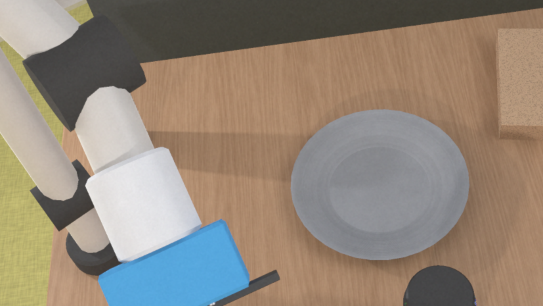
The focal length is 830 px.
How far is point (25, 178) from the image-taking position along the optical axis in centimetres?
229.1

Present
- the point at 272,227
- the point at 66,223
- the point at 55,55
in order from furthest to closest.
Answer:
the point at 272,227
the point at 66,223
the point at 55,55

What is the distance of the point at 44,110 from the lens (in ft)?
7.942

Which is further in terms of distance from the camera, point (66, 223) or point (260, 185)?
point (260, 185)

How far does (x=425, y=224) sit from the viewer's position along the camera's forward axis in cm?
101.7

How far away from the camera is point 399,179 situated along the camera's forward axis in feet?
3.490

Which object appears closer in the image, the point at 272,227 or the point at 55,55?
the point at 55,55

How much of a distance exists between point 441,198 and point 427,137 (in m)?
0.089

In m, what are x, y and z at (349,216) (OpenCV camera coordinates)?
(0.098, 0.080, 1.043)

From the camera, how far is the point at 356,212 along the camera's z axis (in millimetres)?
1045

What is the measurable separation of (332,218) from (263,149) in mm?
149

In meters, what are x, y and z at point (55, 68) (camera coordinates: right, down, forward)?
(-0.144, -0.056, 0.554)

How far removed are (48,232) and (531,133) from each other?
146.4 cm

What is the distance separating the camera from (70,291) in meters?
1.041

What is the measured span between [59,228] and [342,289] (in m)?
0.338

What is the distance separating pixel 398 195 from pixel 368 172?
0.051m

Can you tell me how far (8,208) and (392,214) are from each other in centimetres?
148.2

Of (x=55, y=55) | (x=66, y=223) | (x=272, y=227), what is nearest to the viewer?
(x=55, y=55)

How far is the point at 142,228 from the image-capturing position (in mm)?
552

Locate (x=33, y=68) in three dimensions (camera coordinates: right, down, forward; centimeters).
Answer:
(-15.9, -5.6, 55.6)

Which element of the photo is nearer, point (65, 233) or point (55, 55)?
point (55, 55)

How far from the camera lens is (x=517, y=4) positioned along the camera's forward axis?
1.513 meters

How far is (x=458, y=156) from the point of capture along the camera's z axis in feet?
3.445
